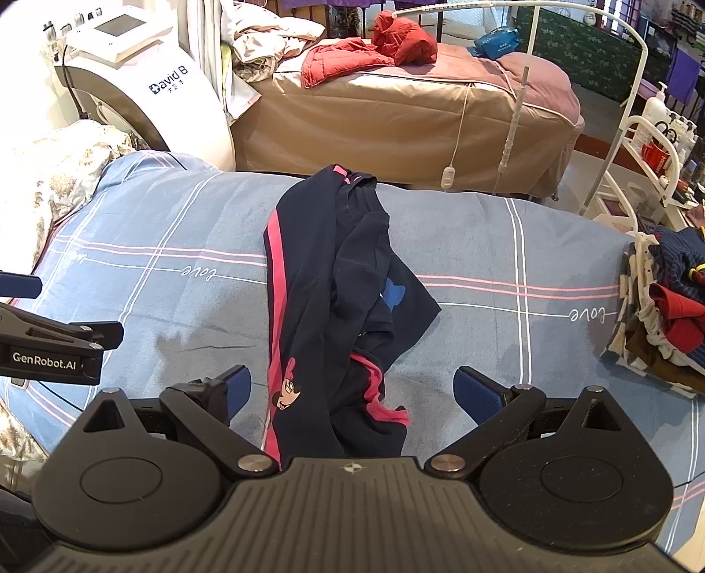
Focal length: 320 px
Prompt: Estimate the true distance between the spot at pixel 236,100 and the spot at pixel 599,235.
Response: 120.8 centimeters

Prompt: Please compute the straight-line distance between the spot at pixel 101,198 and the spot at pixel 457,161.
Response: 119.1 centimeters

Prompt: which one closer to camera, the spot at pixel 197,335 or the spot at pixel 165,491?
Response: The spot at pixel 165,491

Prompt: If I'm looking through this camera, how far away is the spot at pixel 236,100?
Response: 102.1 centimeters

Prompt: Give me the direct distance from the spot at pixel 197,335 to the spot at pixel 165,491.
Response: 45.5 centimeters

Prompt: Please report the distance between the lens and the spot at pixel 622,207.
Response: 90.8 centimeters

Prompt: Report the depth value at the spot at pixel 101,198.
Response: 62.3 centimeters

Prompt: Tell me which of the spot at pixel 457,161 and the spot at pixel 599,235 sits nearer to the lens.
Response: The spot at pixel 599,235

